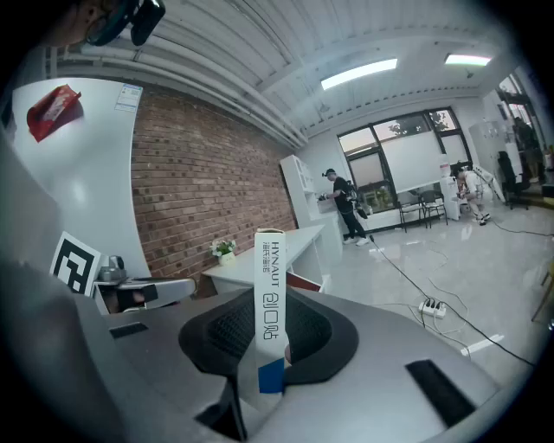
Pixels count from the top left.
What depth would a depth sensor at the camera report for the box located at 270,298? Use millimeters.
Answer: 85
